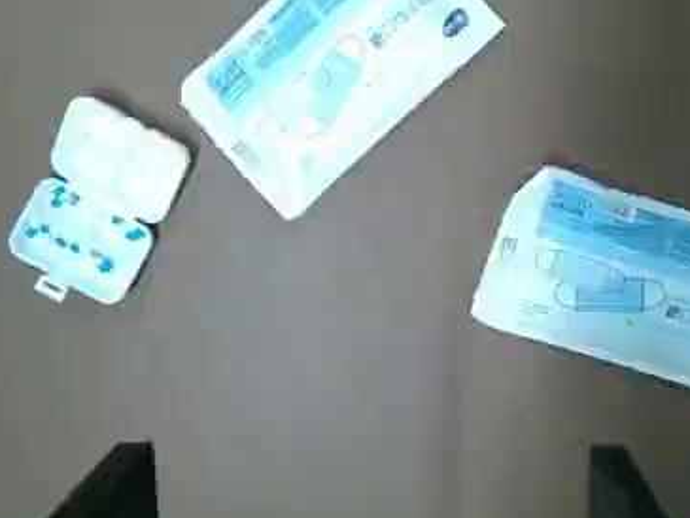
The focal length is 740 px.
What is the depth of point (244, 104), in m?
0.62
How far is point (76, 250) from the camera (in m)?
0.64
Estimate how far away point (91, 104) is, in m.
0.61
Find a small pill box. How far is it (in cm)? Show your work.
Position in the image: (82, 231)
Endpoints: (54, 299), (136, 121)
Apparent size = √((136 - 54)² + (299 - 121)²) = 196 px
Real size ≈ 17.4 cm
Distance from the camera = focal length · real size / apparent size = 740 · 17.4 / 196 = 65.7 cm
